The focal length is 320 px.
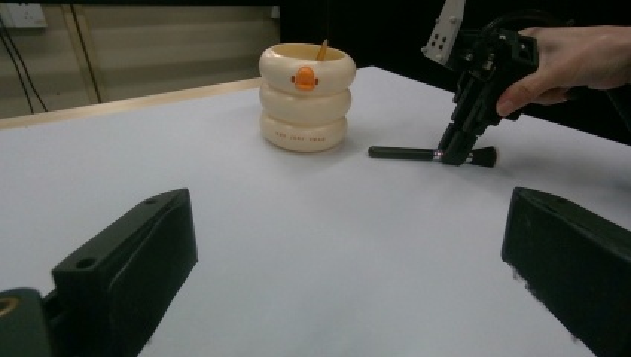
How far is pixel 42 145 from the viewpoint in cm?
32.6

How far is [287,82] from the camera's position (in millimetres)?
313

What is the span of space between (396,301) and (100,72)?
1.566 m

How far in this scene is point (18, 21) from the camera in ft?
3.530

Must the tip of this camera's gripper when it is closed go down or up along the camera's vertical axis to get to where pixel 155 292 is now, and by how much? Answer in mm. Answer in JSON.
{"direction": "down", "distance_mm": 18}

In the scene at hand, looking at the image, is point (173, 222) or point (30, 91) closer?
point (173, 222)

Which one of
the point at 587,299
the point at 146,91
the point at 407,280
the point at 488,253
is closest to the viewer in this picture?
the point at 587,299

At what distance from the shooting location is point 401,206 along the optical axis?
0.292 metres

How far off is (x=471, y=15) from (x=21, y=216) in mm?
1123

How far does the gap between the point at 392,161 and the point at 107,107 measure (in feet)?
1.339

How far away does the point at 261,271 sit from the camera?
0.218 meters

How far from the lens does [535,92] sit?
0.936 feet

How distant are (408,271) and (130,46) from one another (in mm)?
1563

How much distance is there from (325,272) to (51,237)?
195mm

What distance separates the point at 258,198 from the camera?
0.285 metres

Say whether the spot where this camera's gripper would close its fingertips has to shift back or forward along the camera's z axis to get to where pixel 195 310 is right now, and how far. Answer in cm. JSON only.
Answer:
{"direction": "forward", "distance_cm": 7.6}

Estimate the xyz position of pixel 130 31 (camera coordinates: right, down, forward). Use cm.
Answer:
(-78.0, -62.0, 134.7)

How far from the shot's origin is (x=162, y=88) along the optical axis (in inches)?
61.08

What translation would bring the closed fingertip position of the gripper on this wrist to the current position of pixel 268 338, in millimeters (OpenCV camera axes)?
(-36, 81, 65)

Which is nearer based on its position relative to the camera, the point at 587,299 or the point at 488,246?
the point at 587,299

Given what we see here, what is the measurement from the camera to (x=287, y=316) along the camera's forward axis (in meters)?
0.191

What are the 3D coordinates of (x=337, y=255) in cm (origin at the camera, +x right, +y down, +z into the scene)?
(1.6, 5.5, 23.6)

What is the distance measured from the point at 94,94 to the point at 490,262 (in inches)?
62.57

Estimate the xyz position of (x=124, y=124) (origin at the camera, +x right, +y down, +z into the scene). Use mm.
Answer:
(-227, -66, 381)

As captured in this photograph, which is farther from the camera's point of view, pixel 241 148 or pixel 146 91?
pixel 146 91

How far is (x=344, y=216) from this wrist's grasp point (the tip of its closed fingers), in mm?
163

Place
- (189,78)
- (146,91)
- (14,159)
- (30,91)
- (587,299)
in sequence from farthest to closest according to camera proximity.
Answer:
1. (189,78)
2. (146,91)
3. (30,91)
4. (14,159)
5. (587,299)
